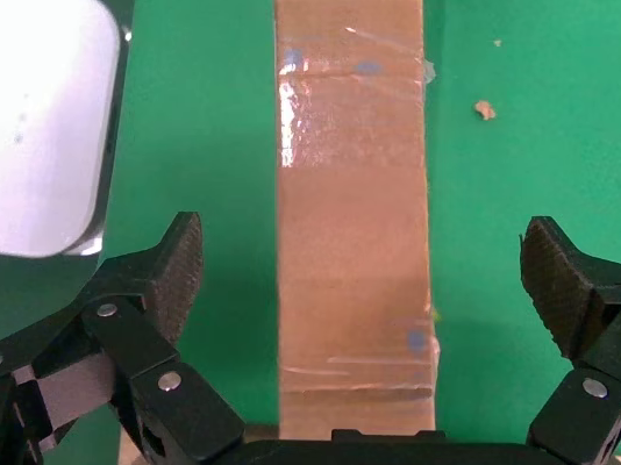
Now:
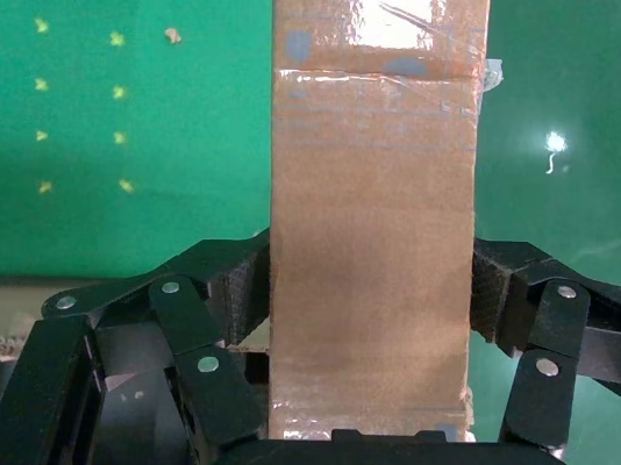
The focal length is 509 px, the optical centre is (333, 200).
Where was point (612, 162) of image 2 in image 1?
out of view
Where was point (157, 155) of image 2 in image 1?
[470, 269]
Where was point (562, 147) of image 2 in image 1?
out of view
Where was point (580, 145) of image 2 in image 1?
out of view
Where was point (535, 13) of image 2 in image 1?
out of view
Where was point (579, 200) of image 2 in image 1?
out of view
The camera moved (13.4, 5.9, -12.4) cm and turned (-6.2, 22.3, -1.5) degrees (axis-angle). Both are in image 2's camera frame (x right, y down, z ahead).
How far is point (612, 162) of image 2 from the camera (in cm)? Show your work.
Match in image 1: out of view, so can't triangulate
Depth by eye ≈ 70.4 cm
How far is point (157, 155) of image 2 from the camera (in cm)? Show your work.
Match in image 1: (470, 269)
Lens distortion: small
Corrected for the turn = (470, 269) rotated by (6.2, -22.3, 1.5) degrees = (267, 213)
Disparity in x = 267 − 157 = 110 px
Pixels from centre = 267 − 333 = -66 px
Depth = (focal length × move right − pixels from centre × move ahead) / disparity = (509 × 13.4 − (-66) × (-12.4)) / 110 = (6820.6 − 818.4) / 110 = 6002.2 / 110 = 54.6 cm
